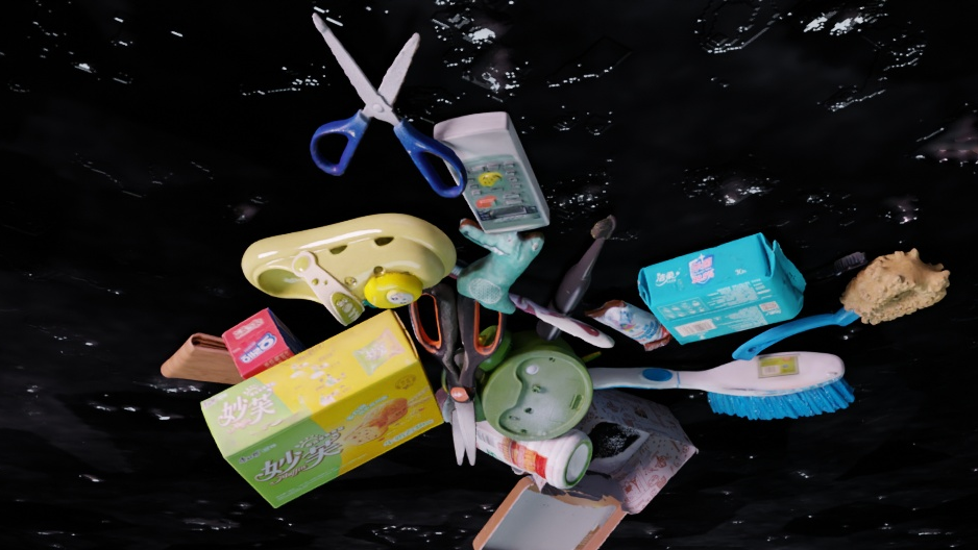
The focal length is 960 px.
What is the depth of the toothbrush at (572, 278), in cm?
86.8
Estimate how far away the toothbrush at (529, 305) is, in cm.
88.1
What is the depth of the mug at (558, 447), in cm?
124.7
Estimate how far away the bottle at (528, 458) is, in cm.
109.0
